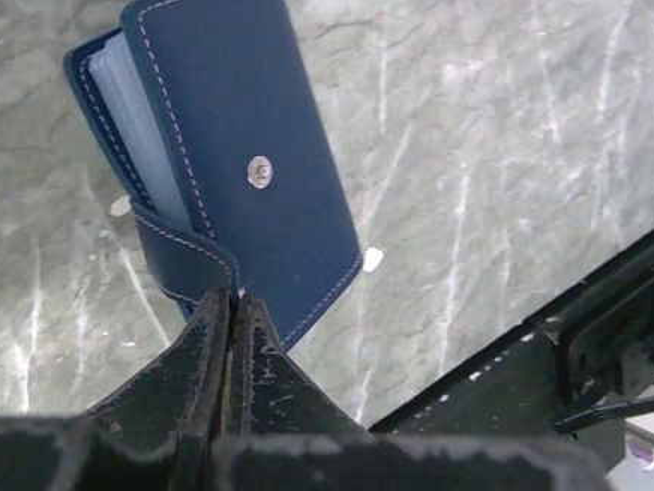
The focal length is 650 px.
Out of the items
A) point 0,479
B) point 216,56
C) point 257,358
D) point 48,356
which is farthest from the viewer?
point 48,356

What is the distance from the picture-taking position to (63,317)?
0.195m

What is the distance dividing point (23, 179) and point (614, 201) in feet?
0.974

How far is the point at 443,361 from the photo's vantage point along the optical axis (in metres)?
0.303

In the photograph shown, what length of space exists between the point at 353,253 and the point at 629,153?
20.9 cm

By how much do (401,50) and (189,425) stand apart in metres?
0.204

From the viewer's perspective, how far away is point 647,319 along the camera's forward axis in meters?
0.378

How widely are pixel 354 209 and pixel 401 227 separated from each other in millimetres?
27

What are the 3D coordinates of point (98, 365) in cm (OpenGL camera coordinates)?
(-7.5, -3.9, -20.5)

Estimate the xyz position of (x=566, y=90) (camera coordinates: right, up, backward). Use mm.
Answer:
(111, 73, -313)

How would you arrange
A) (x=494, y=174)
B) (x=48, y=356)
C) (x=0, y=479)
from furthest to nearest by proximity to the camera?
(x=494, y=174) → (x=48, y=356) → (x=0, y=479)

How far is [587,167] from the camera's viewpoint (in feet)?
1.100

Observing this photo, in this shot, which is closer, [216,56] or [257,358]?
[257,358]

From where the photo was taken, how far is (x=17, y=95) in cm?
17.3

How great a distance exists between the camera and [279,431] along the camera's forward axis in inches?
2.95

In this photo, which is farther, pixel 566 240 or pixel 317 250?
pixel 566 240

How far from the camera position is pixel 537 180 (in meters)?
0.315

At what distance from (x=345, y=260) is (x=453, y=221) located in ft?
0.291

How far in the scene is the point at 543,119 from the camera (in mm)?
308

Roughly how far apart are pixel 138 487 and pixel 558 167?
0.311 meters

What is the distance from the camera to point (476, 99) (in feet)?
0.916

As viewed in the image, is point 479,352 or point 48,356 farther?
point 479,352

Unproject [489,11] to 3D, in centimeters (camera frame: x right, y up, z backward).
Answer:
(6.7, 9.7, -27.3)
